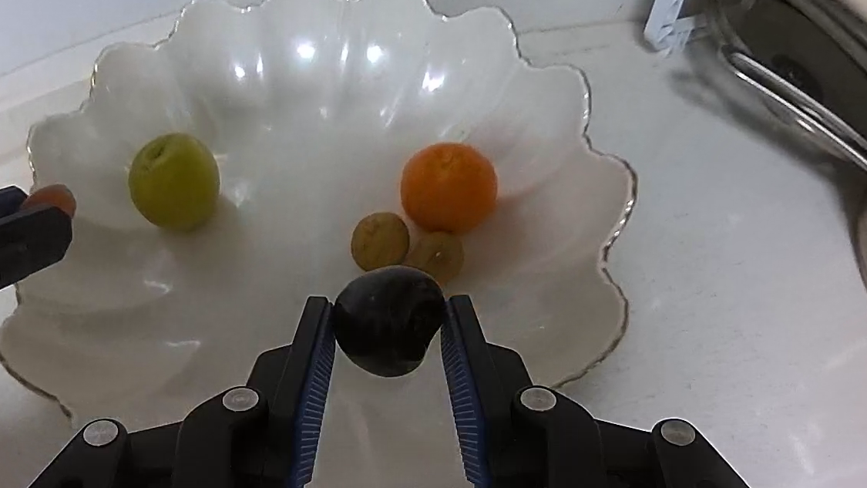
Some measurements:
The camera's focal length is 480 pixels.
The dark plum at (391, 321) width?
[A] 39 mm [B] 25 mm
B
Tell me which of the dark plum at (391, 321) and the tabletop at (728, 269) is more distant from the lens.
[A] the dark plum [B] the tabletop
B
